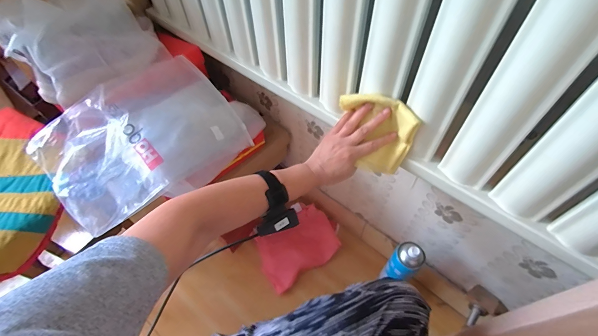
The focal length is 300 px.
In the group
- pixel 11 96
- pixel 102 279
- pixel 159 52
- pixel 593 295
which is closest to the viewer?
pixel 102 279

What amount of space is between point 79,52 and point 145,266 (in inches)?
22.26

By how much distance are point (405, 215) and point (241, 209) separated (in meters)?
0.487

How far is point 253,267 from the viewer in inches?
37.27

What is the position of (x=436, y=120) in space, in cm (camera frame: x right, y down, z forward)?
(19.9, -6.9, 43.9)

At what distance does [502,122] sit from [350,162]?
0.702 ft

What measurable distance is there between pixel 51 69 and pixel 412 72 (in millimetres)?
661

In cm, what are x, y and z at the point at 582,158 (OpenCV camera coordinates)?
(31.5, -1.1, 33.5)

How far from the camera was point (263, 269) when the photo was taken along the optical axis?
0.932m

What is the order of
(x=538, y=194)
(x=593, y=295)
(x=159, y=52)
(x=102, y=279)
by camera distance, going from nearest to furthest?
(x=102, y=279)
(x=593, y=295)
(x=538, y=194)
(x=159, y=52)

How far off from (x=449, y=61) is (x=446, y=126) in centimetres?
10.7

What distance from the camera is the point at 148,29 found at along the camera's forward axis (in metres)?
0.787

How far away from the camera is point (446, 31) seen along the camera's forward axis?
0.351 meters

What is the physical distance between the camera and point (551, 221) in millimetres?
424

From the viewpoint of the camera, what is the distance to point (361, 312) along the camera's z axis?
17.90 inches

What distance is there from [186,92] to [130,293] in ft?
1.778

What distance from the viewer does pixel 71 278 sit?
231 millimetres

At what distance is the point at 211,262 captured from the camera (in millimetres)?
987

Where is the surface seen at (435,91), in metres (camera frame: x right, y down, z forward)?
(0.184, -0.103, 0.409)

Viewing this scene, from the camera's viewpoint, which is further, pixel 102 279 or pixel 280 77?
pixel 280 77

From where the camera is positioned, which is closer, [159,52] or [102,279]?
[102,279]

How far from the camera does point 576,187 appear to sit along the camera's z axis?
0.363 m

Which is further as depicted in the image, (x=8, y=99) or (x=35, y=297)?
(x=8, y=99)
